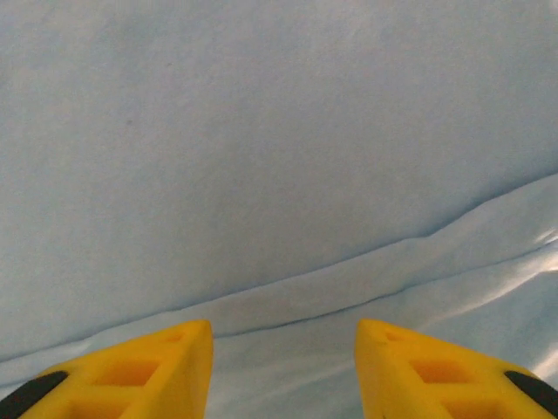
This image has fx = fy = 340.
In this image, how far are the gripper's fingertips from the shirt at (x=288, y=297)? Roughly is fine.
2 centimetres
